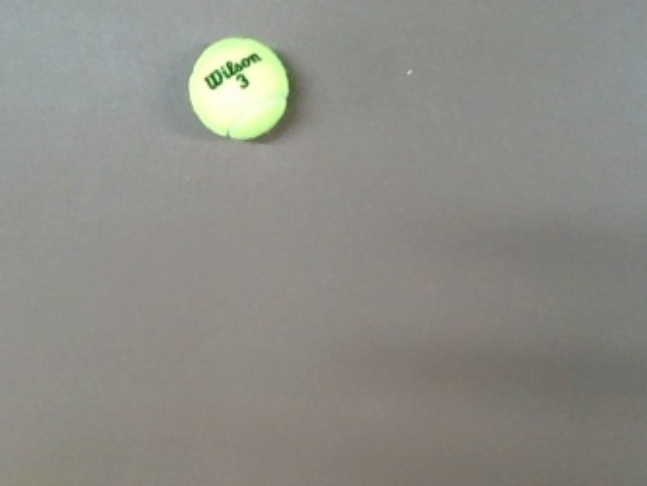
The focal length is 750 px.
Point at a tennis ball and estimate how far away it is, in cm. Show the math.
Pixel: (239, 78)
Edges: (238, 37), (238, 138)
Size in the image = 138 - 37 = 101 px
Physical size ~ 6.6 cm
Distance from the camera = focal length * physical size / size in the image = 750 * 6.6 / 101 = 49.0 cm
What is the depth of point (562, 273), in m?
0.58
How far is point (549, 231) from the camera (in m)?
0.57
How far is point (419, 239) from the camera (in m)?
0.58
